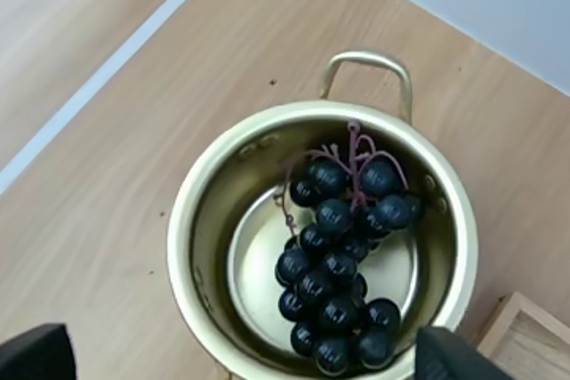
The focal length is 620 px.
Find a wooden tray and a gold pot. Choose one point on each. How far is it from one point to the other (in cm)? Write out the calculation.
Wooden tray: pixel (542, 353), depth ≈ 36.6 cm
Gold pot: pixel (226, 221), depth ≈ 38.4 cm
Difference in the image plane ≈ 20.7 cm
Depth difference = 38.4 - 36.6 = 1.8 cm
Total distance = sqrt(difference in the image plane^2 + depth difference^2) = sqrt(20.7^2 + 1.8^2) = 20.8 cm
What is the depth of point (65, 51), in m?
0.453
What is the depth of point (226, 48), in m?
0.452
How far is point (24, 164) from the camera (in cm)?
42.3
